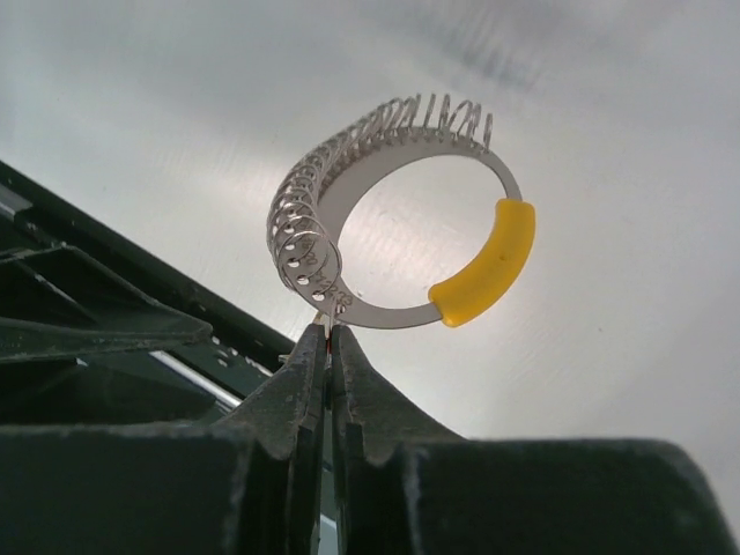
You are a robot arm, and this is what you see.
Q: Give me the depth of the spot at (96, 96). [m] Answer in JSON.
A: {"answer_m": 0.333}
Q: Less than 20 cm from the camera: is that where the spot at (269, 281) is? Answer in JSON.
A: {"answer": false}
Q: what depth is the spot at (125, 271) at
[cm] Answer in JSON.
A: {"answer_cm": 40.3}
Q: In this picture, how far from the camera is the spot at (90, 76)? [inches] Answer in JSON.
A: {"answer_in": 12.9}
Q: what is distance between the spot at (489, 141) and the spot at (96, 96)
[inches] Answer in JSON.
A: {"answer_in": 10.6}
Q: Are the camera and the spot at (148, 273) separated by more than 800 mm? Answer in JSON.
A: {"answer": false}
